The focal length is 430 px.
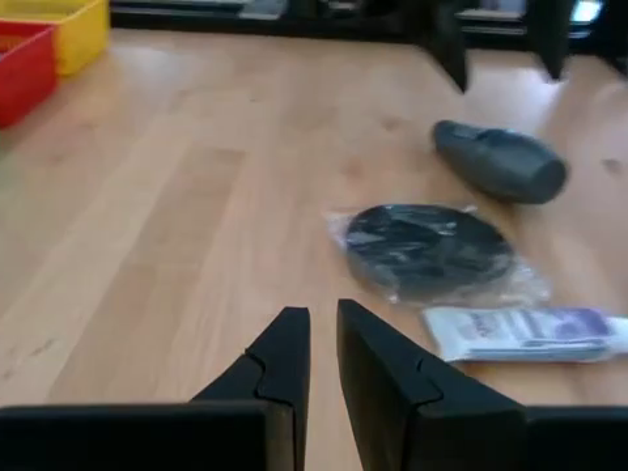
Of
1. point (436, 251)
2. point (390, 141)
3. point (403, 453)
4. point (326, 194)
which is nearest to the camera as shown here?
point (403, 453)

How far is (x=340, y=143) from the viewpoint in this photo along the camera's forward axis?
1.189ft

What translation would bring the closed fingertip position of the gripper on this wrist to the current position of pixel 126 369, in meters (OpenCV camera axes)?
(-0.091, 0.044, 0.085)

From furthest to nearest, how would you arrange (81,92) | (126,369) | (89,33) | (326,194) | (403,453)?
1. (89,33)
2. (81,92)
3. (326,194)
4. (126,369)
5. (403,453)

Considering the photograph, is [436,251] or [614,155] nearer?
[436,251]

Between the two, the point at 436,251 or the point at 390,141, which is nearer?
the point at 436,251

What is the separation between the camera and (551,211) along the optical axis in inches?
12.03

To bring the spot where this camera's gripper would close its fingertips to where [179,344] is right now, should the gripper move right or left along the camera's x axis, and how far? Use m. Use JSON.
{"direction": "left", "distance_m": 0.068}

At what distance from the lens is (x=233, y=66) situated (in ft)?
1.56

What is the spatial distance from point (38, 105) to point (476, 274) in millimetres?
413

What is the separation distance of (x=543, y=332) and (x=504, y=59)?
1.392ft

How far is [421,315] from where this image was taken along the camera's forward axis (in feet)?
0.75

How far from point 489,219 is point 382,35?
1.165 ft

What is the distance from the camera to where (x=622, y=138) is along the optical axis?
1.279 feet

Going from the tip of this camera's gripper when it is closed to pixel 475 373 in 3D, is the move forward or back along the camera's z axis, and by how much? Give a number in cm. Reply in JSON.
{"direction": "forward", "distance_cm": 9.7}

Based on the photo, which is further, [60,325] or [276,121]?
[276,121]

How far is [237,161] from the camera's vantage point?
1.096 ft

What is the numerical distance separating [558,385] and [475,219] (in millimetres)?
110

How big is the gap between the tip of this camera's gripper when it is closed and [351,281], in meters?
0.14

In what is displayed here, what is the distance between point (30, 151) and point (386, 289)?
0.998ft

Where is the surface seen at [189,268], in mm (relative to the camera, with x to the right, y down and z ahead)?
(-74, 20, 245)

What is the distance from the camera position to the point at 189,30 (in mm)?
558

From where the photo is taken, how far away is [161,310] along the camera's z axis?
222mm

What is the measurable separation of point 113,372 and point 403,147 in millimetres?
276

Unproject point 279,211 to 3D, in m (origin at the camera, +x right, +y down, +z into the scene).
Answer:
(-0.024, -0.016, 0.290)

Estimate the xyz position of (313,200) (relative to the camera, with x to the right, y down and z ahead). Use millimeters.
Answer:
(-1, -24, 301)

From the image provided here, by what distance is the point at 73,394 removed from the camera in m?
0.18
